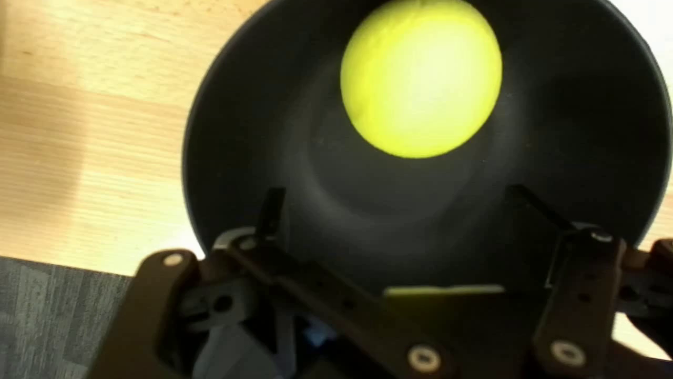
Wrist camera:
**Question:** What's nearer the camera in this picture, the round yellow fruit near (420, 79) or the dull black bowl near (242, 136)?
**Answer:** the round yellow fruit

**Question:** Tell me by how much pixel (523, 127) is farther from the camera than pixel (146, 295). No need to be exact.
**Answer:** about 93 mm

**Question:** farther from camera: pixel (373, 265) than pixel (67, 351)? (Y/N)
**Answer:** N

